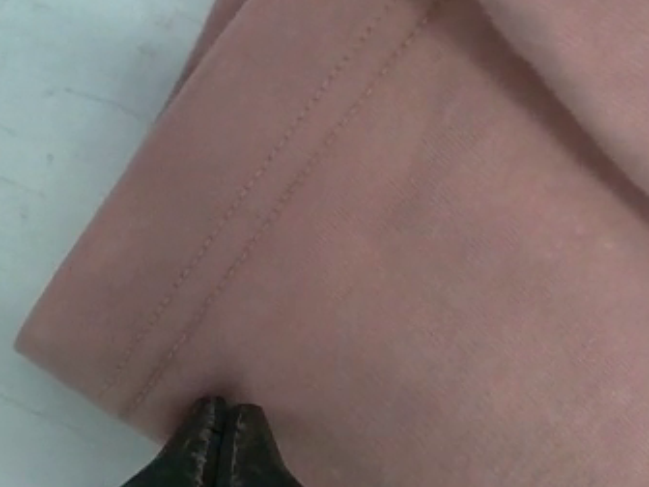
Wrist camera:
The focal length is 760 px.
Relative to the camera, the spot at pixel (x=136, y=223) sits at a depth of 0.143 meters.
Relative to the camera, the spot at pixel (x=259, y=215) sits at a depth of 0.143 meters.
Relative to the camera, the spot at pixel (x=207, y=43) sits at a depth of 0.141 meters.
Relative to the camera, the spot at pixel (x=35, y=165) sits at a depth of 0.145 meters.
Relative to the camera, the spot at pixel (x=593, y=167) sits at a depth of 0.143 meters.
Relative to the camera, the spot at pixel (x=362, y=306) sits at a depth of 0.146 meters.
